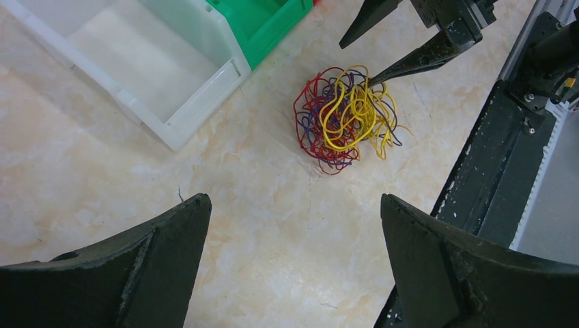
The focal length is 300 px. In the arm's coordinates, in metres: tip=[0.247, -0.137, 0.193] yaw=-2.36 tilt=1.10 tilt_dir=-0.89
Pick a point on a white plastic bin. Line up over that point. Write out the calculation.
White plastic bin: at (156, 48)
Where the gripper would land: (262, 218)
Error right in the image ≈ -0.126 m
Error up in the image ≈ 0.185 m
Image right, in the arm's axes = (cos(yaw), sin(yaw)) = (cos(-2.36), sin(-2.36)) = (-0.710, -0.704)
Image up, in the arm's axes = (-sin(yaw), cos(yaw)) = (0.704, -0.710)
Move = error right · image right + error up · image up = -0.126 · (-0.710, -0.704) + 0.185 · (0.704, -0.710) = (0.220, -0.043) m
Goal = tip + move = (0.247, -0.137) + (0.220, -0.043) = (0.467, -0.180) m
Length of the move = √(0.220² + (-0.043)²) = 0.224 m
Lined up to begin with (within 0.02 m)? 0.224 ≥ 0.02, so no
